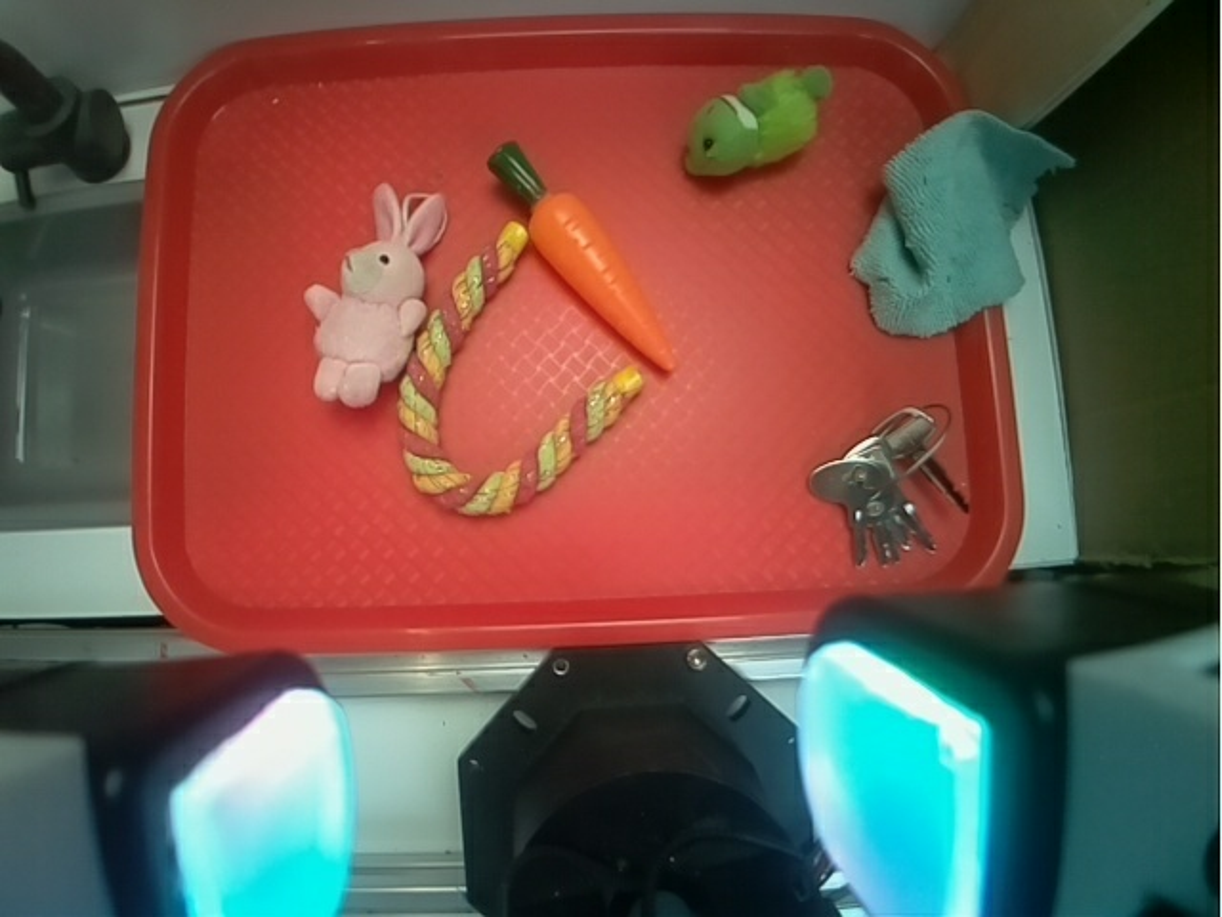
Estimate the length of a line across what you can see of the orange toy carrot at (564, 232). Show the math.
Real size: about 12.4 cm
Edge pixels: (492, 153), (673, 350)
Size in pixels = sqrt((673 - 492)^2 + (350 - 153)^2) = 268 px
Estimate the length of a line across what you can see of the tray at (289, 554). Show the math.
Real size: about 41.1 cm
Edge pixels: (138, 351), (1002, 313)
Size in pixels = sqrt((1002 - 138)^2 + (351 - 313)^2) = 865 px
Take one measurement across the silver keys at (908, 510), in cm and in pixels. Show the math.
Real size: about 6.1 cm
Edge pixels: (863, 440), (934, 549)
Size in pixels = sqrt((934 - 863)^2 + (549 - 440)^2) = 130 px
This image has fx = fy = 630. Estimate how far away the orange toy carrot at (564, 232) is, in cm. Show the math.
Depth = focal length * real size / size in pixels = 630 * 12.4 / 268 = 29.1 cm
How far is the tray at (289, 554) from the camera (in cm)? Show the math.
Depth = focal length * real size / size in pixels = 630 * 41.1 / 865 = 29.9 cm
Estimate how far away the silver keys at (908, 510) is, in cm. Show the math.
Depth = focal length * real size / size in pixels = 630 * 6.1 / 130 = 29.6 cm
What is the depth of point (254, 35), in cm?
30.3
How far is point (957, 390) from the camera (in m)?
0.297
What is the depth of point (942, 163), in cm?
27.2
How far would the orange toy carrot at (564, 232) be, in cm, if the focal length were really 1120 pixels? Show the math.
Depth = focal length * real size / size in pixels = 1120 * 12.4 / 268 = 51.8 cm
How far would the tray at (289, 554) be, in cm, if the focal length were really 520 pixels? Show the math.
Depth = focal length * real size / size in pixels = 520 * 41.1 / 865 = 24.7 cm
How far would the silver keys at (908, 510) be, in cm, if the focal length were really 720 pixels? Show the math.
Depth = focal length * real size / size in pixels = 720 * 6.1 / 130 = 33.8 cm
